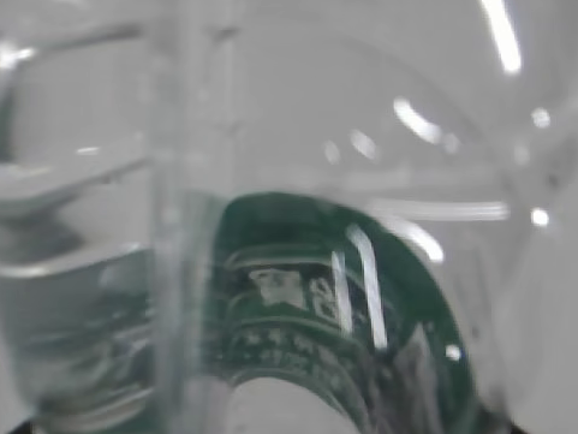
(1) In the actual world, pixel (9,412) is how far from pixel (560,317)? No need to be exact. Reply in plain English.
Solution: About 36 centimetres.
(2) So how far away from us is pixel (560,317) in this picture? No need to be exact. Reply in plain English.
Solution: About 33 centimetres from the camera.
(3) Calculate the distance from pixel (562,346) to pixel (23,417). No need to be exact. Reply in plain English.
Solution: They're about 35 centimetres apart.
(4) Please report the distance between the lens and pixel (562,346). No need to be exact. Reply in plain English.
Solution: The camera is 33 centimetres from pixel (562,346).
